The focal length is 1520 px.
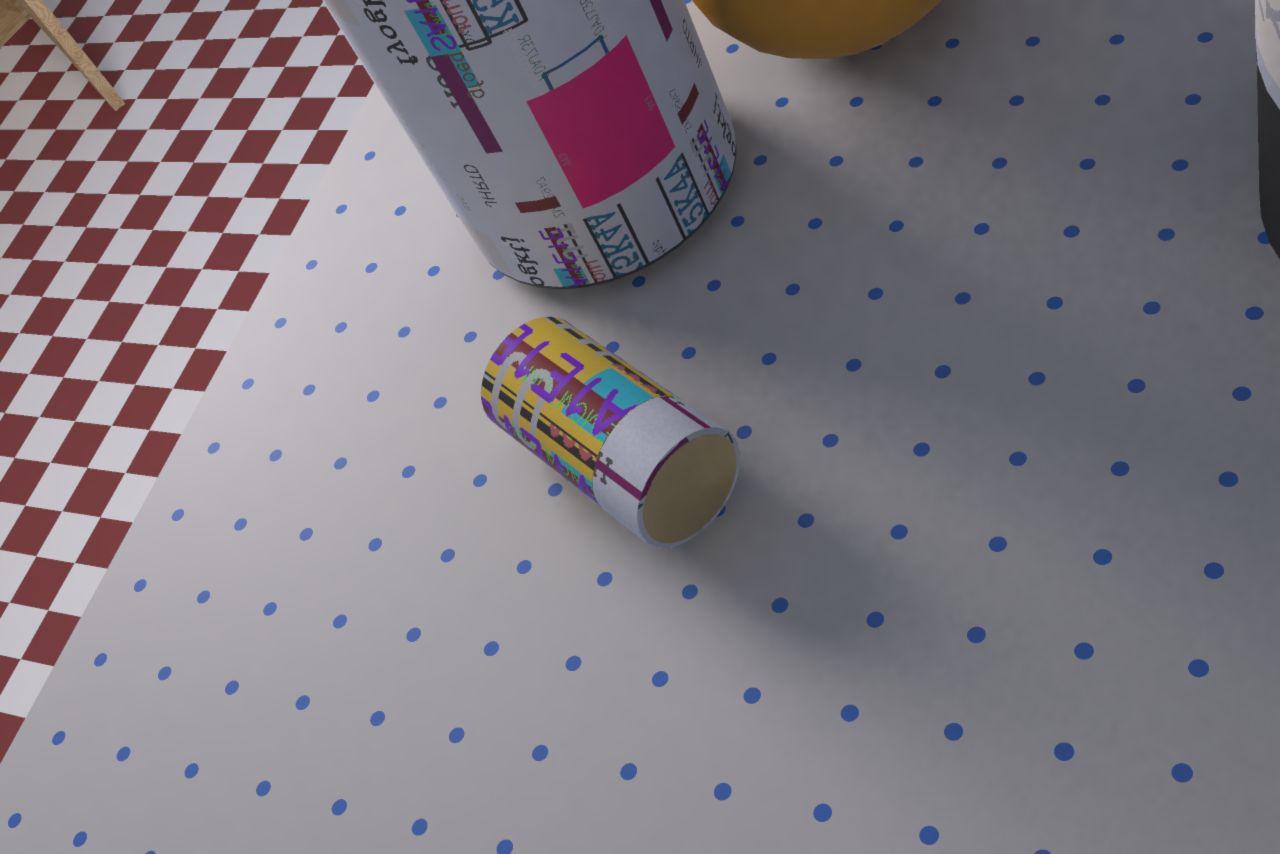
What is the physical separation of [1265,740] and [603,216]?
0.16 metres

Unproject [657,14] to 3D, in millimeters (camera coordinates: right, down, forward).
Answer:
(3, -82, 302)

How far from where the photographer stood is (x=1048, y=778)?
0.807 feet

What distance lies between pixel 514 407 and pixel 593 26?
7.5cm

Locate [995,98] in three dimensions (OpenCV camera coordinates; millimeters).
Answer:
(78, -72, 335)

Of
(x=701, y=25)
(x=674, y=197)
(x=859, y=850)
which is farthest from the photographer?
(x=701, y=25)

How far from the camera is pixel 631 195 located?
0.32 meters

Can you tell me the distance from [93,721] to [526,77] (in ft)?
0.53

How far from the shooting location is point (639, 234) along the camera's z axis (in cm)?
32.7

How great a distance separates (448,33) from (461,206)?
56 millimetres

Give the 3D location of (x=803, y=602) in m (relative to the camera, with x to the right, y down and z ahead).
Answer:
(0.030, 0.032, 0.279)

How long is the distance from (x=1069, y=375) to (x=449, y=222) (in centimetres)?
15.8

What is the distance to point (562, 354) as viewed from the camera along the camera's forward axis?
0.30 m

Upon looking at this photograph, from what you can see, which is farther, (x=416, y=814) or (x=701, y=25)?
(x=701, y=25)

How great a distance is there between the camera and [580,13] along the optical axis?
0.936 feet

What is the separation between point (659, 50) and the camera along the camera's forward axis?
30.5 centimetres

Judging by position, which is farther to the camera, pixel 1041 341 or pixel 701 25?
pixel 701 25

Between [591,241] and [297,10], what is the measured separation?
1.48 metres

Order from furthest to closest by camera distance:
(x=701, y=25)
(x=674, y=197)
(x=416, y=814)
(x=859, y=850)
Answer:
(x=701, y=25) > (x=674, y=197) > (x=416, y=814) > (x=859, y=850)

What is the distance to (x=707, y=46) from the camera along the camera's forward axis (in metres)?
0.38

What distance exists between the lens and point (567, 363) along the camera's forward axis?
0.30 m

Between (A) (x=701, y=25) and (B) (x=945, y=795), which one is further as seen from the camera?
(A) (x=701, y=25)

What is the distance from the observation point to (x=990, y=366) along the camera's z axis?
11.61 inches
